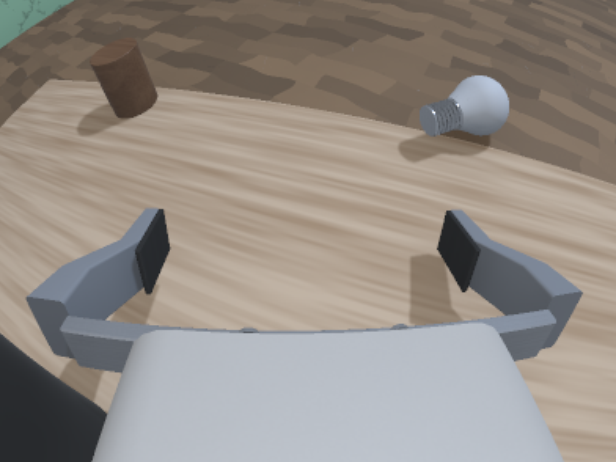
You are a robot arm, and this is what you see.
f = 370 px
the cylinder seen at 124,77 camera depth:
201mm
the point at 505,66 camera depth:
234mm
the cup seen at 16,439 camera depth:
54mm
the point at 346,49 camera depth:
254mm
the point at 22,238 camera depth:
174mm
the bulb seen at 469,109 camera depth:
169mm
